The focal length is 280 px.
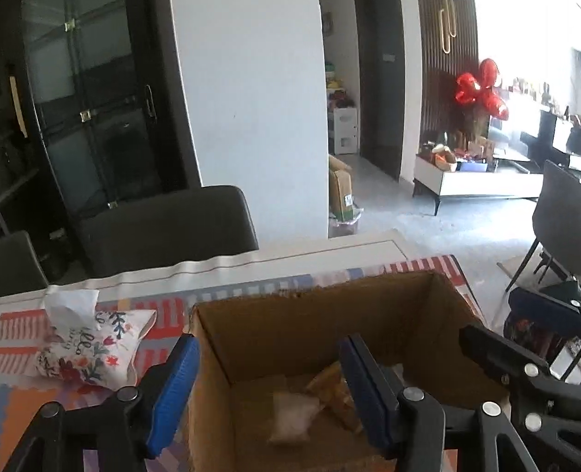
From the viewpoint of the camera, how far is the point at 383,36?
7.380 feet

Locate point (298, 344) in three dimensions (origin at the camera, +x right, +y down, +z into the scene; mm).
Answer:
(9, 108, 269)

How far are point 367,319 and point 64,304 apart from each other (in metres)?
0.377

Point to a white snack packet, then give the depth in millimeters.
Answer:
(291, 418), 244 millimeters

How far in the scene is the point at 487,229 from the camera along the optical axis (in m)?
1.902

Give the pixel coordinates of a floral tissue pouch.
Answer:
[93,349]

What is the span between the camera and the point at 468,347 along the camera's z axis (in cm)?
11.1

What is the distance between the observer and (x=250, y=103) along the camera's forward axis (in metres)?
1.075

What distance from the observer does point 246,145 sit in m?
1.168

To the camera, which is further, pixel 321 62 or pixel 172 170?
pixel 172 170

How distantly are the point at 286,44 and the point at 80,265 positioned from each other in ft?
6.529

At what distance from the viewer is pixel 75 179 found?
1.124 m

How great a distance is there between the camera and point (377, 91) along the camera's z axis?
109.06 inches

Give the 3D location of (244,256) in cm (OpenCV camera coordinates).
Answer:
(-8.7, 3.8, 53.1)

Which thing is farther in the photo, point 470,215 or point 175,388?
point 470,215

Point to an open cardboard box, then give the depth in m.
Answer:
[319, 303], 0.239 m

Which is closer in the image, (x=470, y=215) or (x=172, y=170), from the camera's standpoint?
(x=172, y=170)

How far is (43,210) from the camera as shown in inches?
65.47

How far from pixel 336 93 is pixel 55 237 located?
3385 mm

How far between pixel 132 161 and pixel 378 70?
2.649 m
